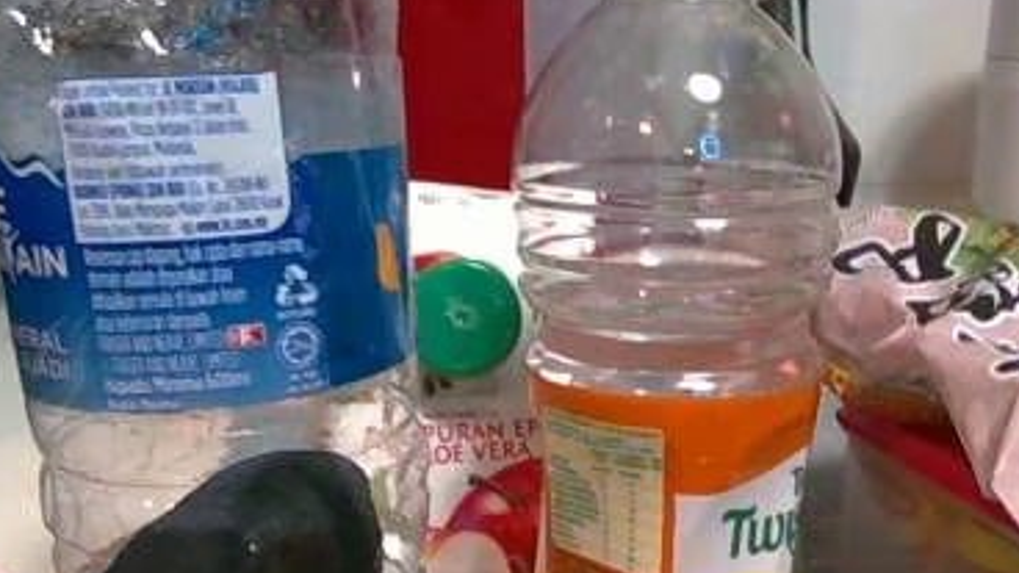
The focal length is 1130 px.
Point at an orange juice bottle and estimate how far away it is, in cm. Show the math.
Position in the image: (679, 134)
Endpoints: (538, 341), (812, 341)
Size in pixels = 812 - 538 = 274 px
Physical size ≈ 4.7 cm
Distance = focal length × physical size / size in pixels = 1130 × 4.7 / 274 = 19.4 cm
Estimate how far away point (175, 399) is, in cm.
15.4
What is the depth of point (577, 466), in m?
0.19
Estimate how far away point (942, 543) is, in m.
0.25
